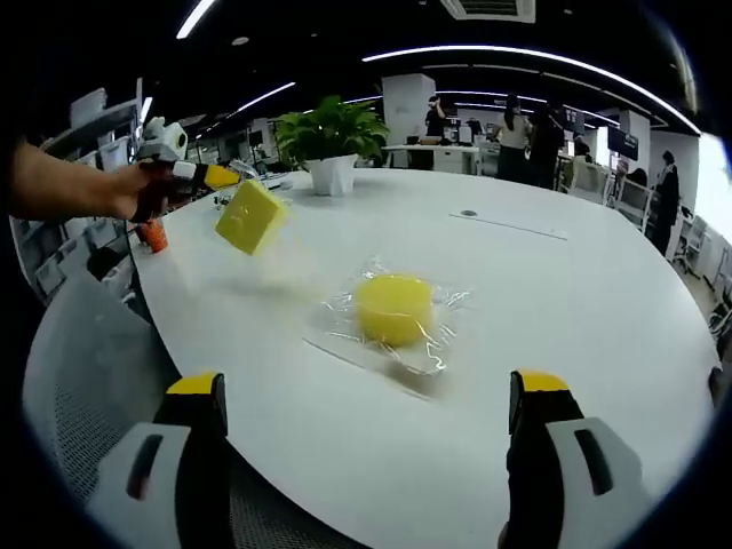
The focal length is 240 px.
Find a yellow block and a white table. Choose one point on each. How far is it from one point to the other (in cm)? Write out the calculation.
Yellow block: at (392, 307), depth ≈ 22.6 cm
White table: at (550, 309), depth ≈ 24.2 cm
Gap in the image plane ≈ 21.2 cm
Depth gap = 24.2 − 22.6 = 1.6 cm
Distance = √(gap in the image plane² + depth gap²) = √(21.2² + 1.6²) = 21.3 cm
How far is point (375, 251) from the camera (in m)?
0.408
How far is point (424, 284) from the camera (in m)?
0.249
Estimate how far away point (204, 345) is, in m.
0.240
